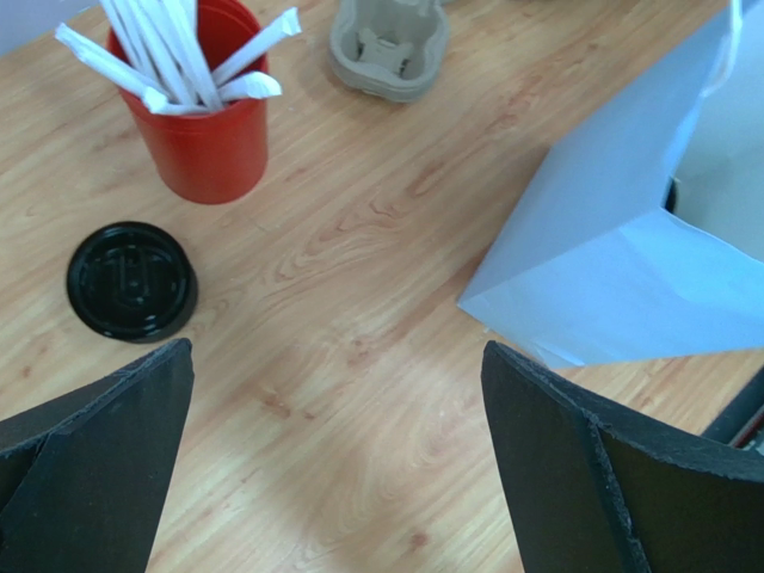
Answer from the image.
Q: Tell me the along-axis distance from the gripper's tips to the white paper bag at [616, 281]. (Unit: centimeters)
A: 12.2 centimeters.
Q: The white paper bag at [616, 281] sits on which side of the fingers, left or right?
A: Right.
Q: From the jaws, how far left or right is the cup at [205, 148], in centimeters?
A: Left 9.9 centimeters.
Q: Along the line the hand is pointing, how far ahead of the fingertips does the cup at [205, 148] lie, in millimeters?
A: 239 millimeters.
